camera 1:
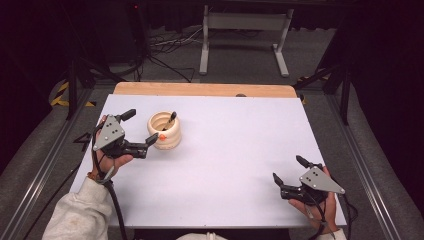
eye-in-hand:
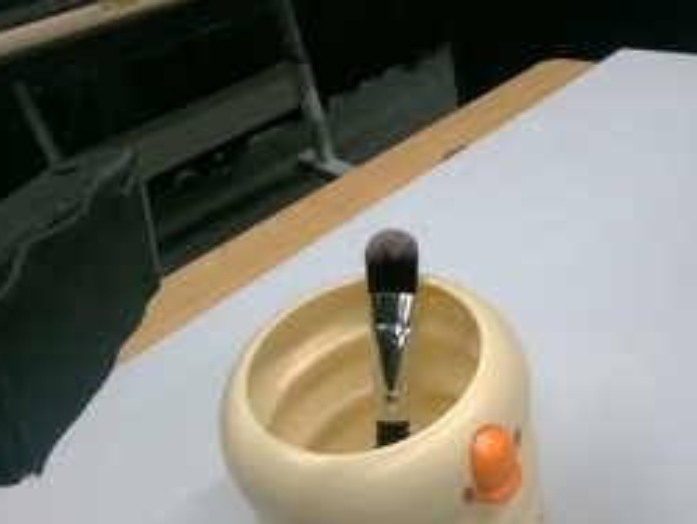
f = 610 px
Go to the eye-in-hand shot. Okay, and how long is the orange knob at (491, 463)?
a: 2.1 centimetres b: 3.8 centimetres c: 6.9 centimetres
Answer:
a
